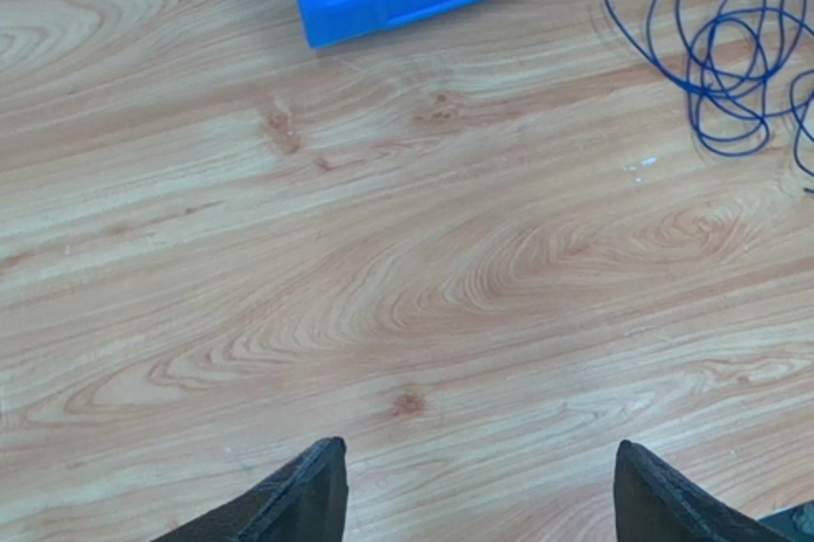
left or right from the gripper to the blue bin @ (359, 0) = Left
measured depth of the blue bin = 14.2 in
